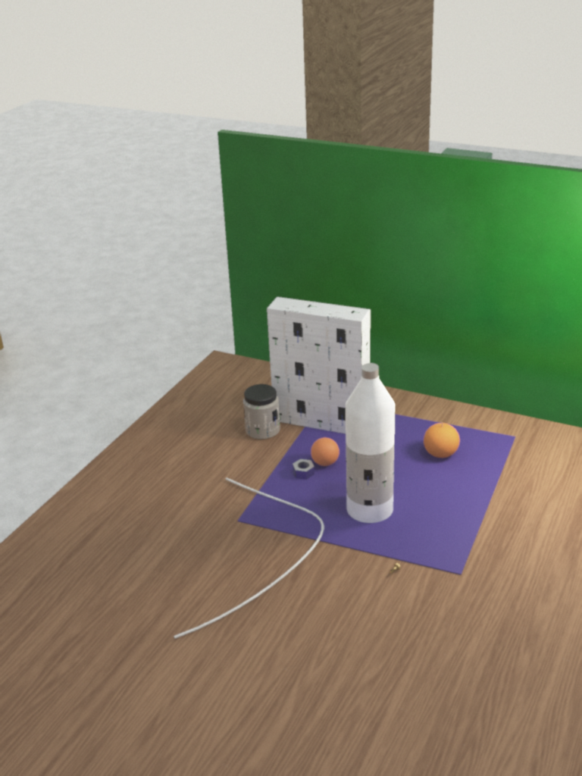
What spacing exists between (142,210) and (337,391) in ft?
11.983

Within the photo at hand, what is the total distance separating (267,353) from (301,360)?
492 millimetres

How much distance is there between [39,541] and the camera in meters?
1.852

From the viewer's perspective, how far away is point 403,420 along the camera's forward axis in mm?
2146

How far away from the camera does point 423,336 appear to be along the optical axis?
2.307m

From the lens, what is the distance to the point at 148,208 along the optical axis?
548.6 cm

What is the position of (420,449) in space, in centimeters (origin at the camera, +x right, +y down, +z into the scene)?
(26.9, 12.8, 205.2)

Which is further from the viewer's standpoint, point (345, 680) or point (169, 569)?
point (169, 569)

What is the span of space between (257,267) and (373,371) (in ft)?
2.576

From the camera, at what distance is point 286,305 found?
2.028 m

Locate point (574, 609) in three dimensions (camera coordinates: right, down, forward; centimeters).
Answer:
(47.1, 36.8, 164.5)

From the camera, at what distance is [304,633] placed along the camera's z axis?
1.623 m

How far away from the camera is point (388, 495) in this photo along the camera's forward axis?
1.840m

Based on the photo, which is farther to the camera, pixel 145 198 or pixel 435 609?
pixel 145 198

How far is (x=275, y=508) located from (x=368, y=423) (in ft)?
0.942

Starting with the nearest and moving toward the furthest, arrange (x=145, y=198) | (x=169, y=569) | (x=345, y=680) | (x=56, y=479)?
1. (x=345, y=680)
2. (x=169, y=569)
3. (x=56, y=479)
4. (x=145, y=198)

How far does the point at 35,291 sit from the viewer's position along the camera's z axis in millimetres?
4618
